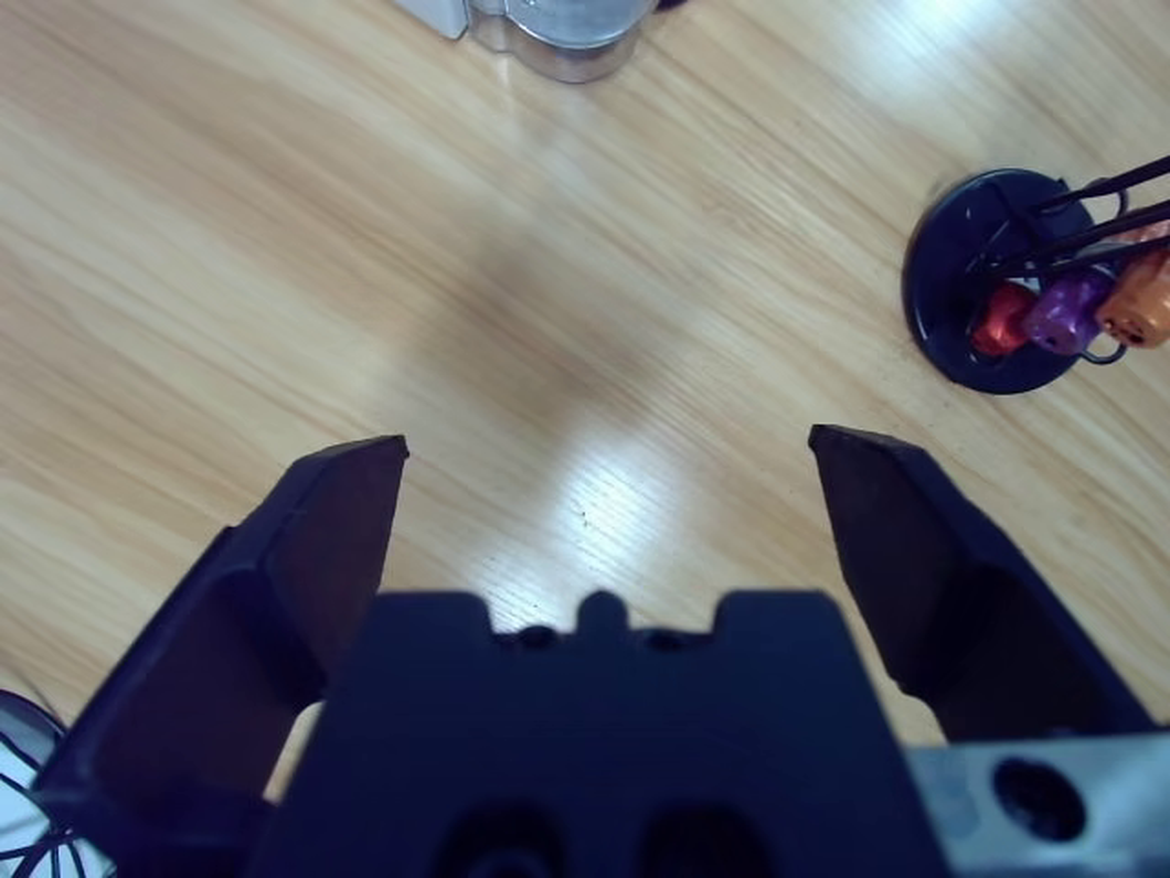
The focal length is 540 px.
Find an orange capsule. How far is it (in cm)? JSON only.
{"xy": [1136, 315], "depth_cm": 18.4}
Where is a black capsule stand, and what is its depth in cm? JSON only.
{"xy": [1013, 224], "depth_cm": 26.3}
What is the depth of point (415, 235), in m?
0.251
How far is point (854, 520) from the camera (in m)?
0.103
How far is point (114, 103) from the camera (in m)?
0.233
